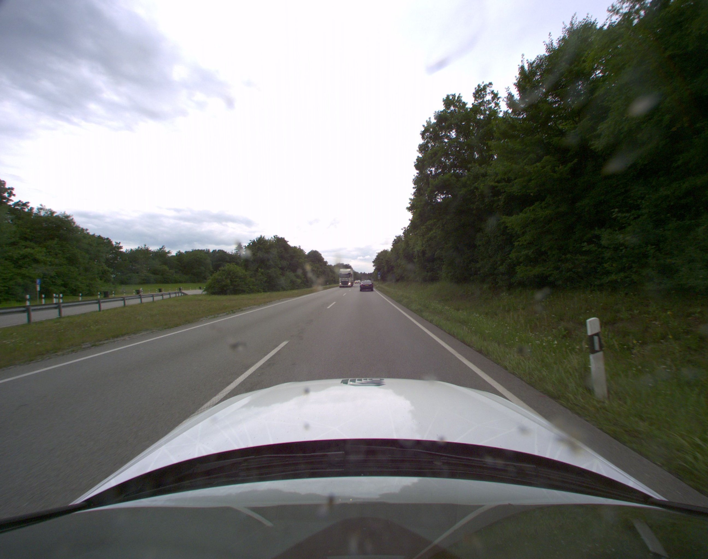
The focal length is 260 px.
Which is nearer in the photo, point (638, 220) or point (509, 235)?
point (638, 220)

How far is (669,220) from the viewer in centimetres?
633

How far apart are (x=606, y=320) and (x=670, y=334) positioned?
1.37 m

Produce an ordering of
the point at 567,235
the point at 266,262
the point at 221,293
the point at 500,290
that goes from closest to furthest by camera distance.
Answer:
the point at 567,235 < the point at 500,290 < the point at 221,293 < the point at 266,262

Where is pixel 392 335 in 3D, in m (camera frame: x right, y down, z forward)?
(0.91, 1.54, 7.13)

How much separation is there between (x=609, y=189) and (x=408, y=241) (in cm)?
2954

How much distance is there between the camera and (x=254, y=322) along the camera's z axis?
9.97 meters

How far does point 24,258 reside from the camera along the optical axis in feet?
105

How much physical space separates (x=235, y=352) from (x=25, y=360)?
3.93 metres

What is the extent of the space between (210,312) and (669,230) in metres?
16.9

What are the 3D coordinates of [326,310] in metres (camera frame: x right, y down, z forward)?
(-1.66, 1.64, 13.45)

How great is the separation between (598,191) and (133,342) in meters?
14.1

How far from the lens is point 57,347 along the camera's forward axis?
20.6ft

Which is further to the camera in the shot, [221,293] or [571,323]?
[221,293]

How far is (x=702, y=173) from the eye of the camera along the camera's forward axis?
6.61 m

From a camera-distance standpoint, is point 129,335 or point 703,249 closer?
point 703,249

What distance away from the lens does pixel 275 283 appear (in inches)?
2184

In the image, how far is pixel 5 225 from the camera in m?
33.9

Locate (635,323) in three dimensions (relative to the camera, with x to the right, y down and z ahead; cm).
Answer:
(635, 104, 608)

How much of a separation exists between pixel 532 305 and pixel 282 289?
52.0m

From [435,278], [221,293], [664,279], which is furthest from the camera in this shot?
[221,293]

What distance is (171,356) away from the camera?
554 centimetres

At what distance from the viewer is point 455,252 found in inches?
819
